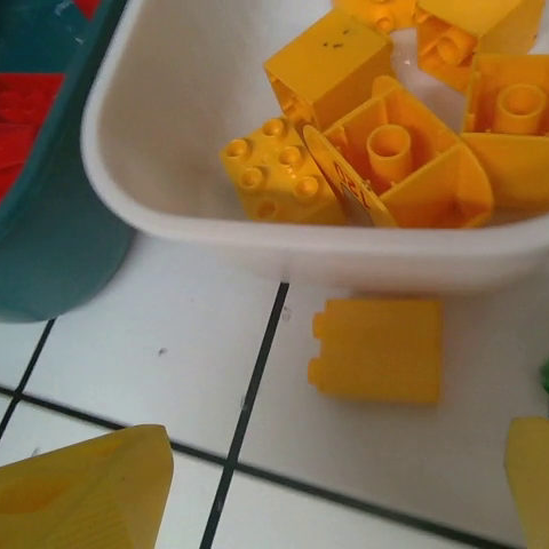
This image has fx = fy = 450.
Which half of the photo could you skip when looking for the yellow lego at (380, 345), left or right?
Left
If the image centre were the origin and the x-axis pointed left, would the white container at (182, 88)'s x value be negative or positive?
Positive
